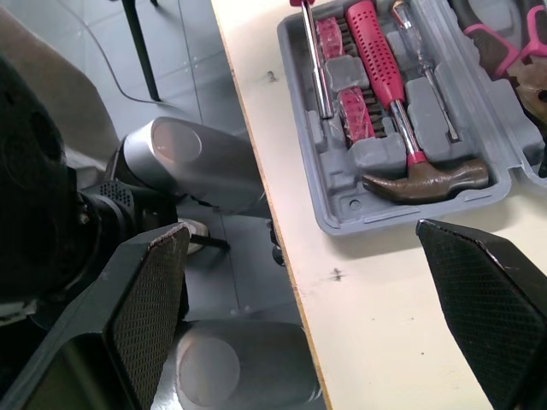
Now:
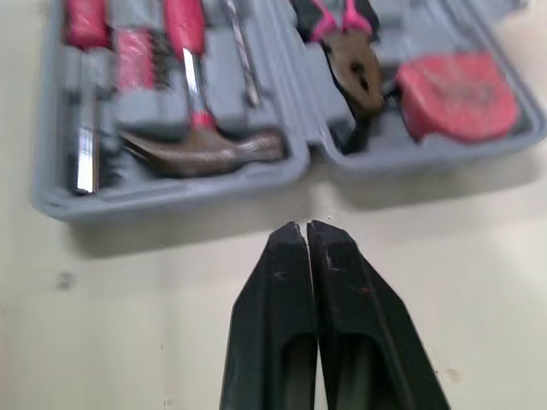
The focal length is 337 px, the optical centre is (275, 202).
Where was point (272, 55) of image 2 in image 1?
[466, 97]
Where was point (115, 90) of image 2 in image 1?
[349, 141]
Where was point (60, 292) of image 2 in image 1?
[335, 282]
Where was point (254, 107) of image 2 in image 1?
[455, 141]
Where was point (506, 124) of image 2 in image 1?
out of view
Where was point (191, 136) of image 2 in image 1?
[413, 171]
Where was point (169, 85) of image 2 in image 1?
[385, 131]
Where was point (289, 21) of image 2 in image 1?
[477, 63]
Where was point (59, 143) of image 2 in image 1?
[319, 183]
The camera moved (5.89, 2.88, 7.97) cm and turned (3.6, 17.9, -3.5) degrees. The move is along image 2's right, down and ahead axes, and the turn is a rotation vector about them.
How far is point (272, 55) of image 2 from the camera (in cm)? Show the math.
In image 1: (466, 97)
Lens distortion: small
Without the rotation = (466, 97) rotated by (-3.6, -17.9, 3.5) degrees = (347, 138)
Disparity in y = 138 − 55 = 83 px
Pixels from centre = 138 − 202 = -64 px
Depth = (focal length × move down − pixels from centre × move ahead) / disparity = (337 × 2.88 − (-64) × 7.97) / 83 = (970.56 − (-510.08)) / 83 = 1480.64 / 83 = 17.8 cm
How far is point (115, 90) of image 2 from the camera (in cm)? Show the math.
In image 1: (349, 141)
Lens distortion: small
Without the rotation = (349, 141) rotated by (-3.6, -17.9, 3.5) degrees = (245, 165)
Disparity in x = 245 − 115 = 130 px
Pixels from centre = 245 − 275 = -30 px
Depth = (focal length × move right − pixels from centre × move ahead) / disparity = (337 × 5.89 − (-30) × 7.97) / 130 = (1984.93 − (-239.1)) / 130 = 2224.03 / 130 = 17.1 cm
